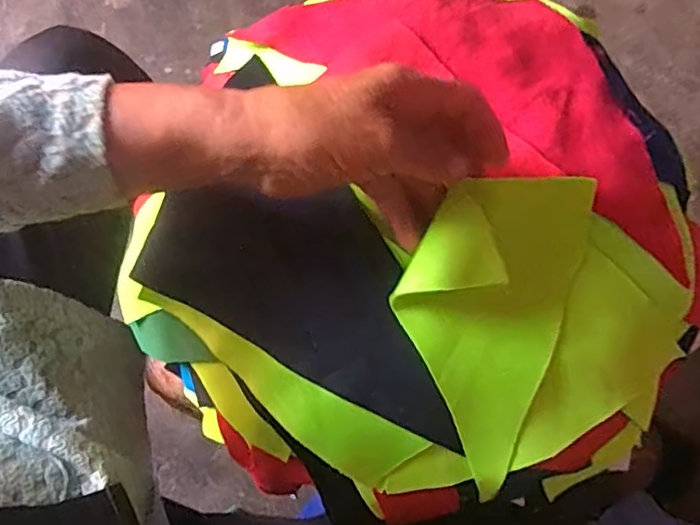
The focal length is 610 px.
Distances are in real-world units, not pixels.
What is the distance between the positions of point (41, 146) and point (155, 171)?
52 mm

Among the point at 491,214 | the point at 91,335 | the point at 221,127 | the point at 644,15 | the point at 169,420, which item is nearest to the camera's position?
the point at 221,127

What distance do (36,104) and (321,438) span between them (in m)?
0.219

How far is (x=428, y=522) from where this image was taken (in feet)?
1.239

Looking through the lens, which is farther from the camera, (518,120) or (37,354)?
(37,354)

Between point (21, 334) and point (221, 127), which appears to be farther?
point (21, 334)

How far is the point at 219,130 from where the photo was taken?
264 mm

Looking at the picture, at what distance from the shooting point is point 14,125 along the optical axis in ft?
0.862

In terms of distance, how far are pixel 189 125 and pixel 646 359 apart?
279 millimetres

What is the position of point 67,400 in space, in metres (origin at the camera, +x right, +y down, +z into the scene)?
(-0.194, 0.094, 0.414)

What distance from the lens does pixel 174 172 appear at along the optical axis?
11.41 inches

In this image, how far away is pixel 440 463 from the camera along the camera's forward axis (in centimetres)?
34.1

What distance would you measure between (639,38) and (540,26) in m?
0.641

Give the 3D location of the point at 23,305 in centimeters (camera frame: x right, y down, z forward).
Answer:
(-22.3, 2.9, 40.5)

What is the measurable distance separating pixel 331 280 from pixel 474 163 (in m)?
0.103

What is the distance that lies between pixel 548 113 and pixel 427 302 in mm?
143

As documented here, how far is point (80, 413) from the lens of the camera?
0.420 meters

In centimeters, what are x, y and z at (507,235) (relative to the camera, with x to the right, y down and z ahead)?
(8.3, -1.5, 33.4)

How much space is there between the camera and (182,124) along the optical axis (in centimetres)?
26.4

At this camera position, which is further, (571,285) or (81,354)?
(81,354)

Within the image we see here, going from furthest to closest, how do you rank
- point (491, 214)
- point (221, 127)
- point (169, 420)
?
1. point (169, 420)
2. point (491, 214)
3. point (221, 127)

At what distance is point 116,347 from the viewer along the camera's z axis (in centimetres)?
47.4

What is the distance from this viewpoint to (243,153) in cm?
26.8
